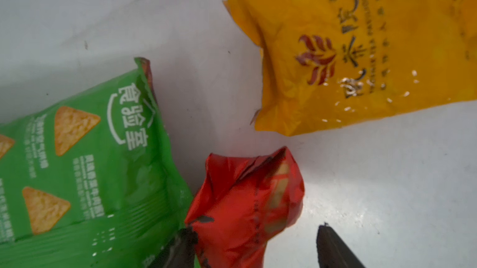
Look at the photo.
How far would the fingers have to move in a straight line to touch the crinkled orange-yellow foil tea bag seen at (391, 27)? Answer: The distance from the fingertips to the crinkled orange-yellow foil tea bag seen at (391, 27) is 93 mm.
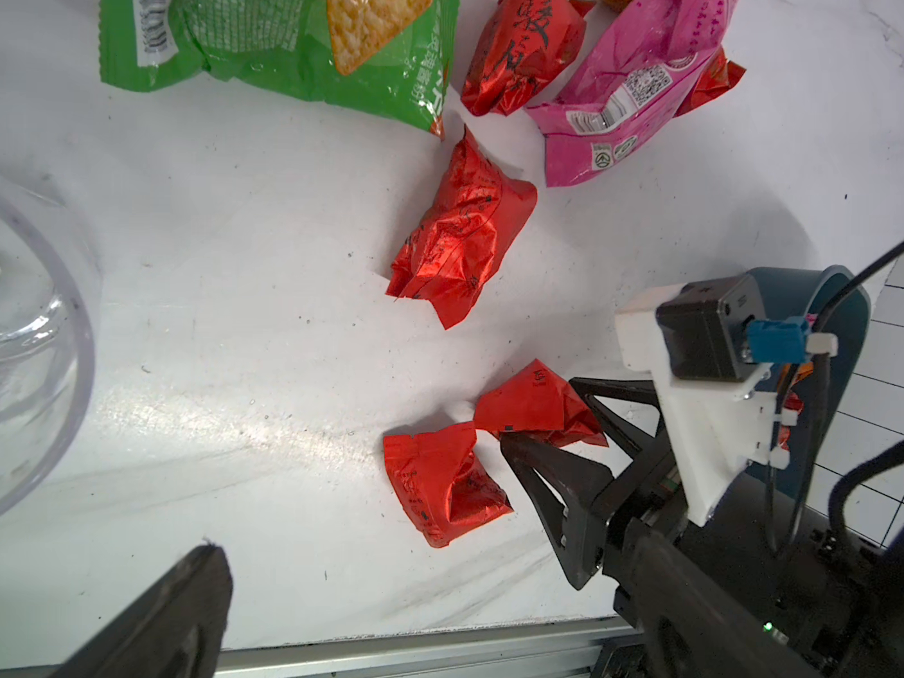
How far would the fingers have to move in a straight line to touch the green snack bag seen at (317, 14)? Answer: The distance from the fingertips to the green snack bag seen at (317, 14) is 165 mm.
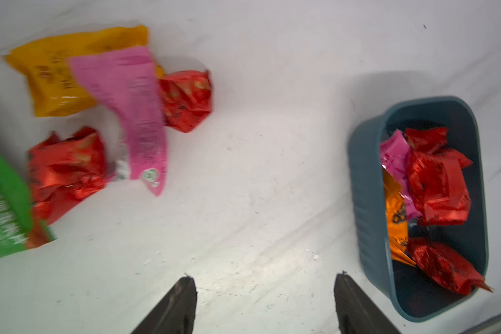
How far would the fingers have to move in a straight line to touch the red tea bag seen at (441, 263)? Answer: The distance from the fingertips to the red tea bag seen at (441, 263) is 287 mm.
